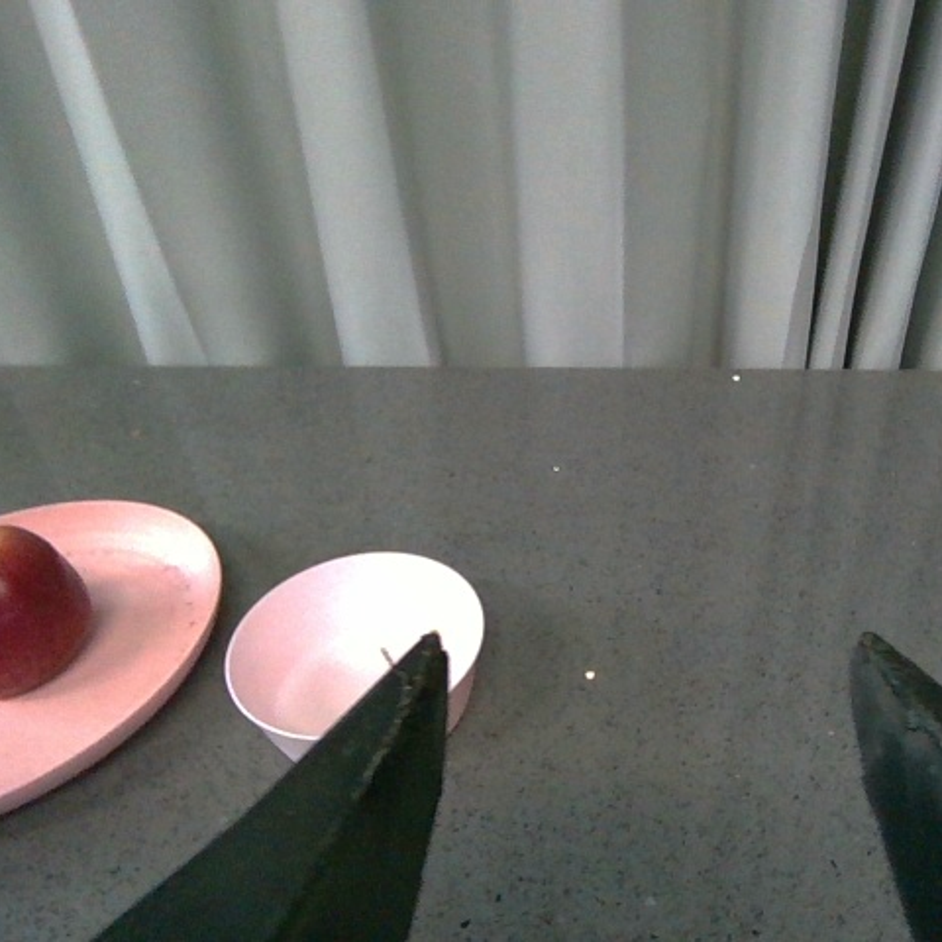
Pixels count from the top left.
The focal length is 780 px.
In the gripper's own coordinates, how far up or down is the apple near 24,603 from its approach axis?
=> 16.9 cm down.
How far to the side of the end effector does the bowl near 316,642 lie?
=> 15.1 cm left.
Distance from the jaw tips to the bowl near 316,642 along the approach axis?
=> 23.8 cm.
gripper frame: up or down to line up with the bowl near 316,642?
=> Down.
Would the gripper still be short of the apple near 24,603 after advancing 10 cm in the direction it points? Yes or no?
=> Yes.
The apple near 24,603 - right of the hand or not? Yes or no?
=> No.
